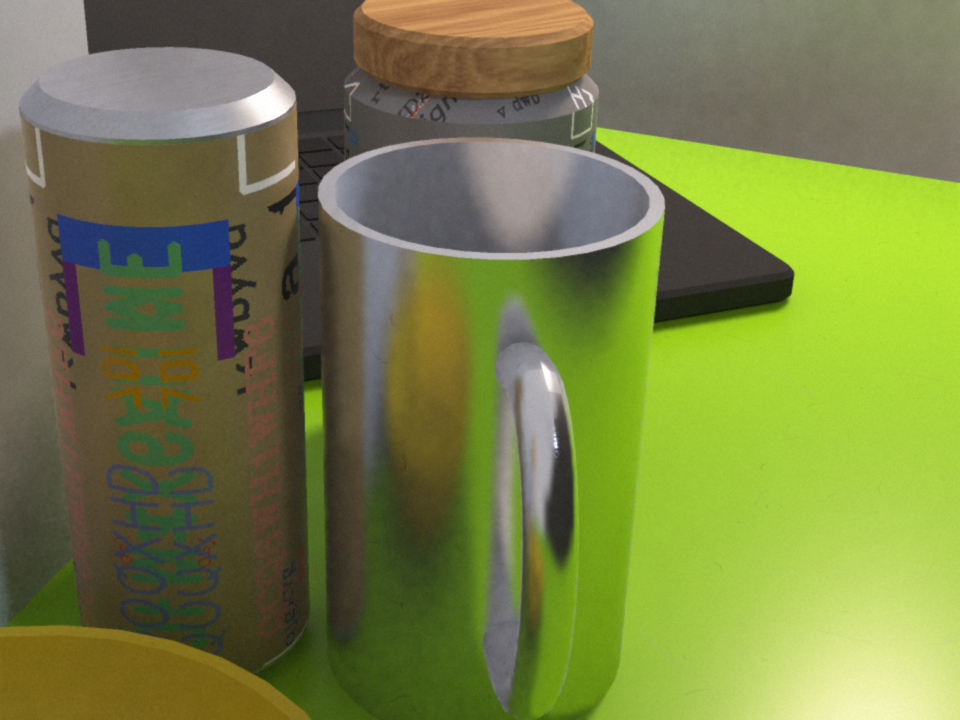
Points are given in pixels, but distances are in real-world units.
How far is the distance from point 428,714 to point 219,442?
7.4cm

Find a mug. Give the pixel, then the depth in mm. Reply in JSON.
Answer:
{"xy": [453, 427], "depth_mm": 269}

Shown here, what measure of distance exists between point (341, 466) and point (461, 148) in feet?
0.249

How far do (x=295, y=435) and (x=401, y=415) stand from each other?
4.0cm

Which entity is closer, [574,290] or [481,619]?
[574,290]

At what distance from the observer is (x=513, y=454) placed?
272 millimetres

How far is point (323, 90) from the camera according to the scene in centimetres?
63.7

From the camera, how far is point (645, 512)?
15.27 inches

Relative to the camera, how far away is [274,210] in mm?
275

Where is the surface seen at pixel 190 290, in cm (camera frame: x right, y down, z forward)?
(-5.5, -1.3, 26.9)

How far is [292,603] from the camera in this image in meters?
0.319

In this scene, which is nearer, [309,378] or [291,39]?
[309,378]

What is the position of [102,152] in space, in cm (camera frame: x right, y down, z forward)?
(-6.8, -3.8, 25.5)

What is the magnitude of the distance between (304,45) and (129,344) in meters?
0.390

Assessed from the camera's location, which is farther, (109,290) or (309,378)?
(309,378)

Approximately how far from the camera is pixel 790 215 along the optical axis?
0.596 m

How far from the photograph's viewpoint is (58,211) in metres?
0.265

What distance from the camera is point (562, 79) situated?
1.150 feet
